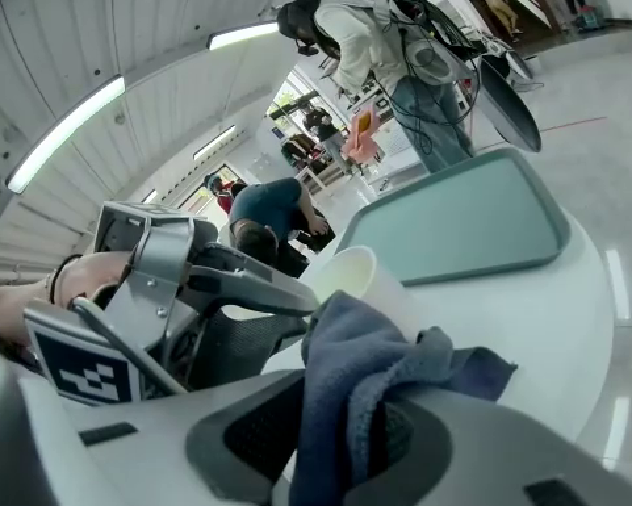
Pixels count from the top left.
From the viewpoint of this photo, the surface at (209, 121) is 119.1 inches away.
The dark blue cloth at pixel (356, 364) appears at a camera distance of 3.0 inches.
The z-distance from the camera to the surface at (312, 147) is 173.9 inches.
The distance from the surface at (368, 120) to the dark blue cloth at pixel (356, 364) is 126.2 inches.
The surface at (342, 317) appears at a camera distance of 4.2 inches.
